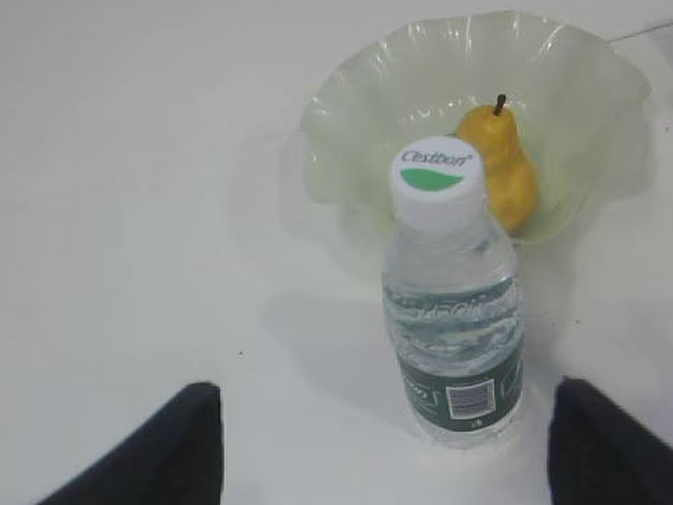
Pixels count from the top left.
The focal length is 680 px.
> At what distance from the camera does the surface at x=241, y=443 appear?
38 cm
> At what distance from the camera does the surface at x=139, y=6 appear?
70 cm
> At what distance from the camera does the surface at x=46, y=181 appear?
56 cm
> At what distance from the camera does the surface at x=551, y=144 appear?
46 cm
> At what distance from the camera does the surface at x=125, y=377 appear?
42 cm
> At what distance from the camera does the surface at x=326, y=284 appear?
43 cm
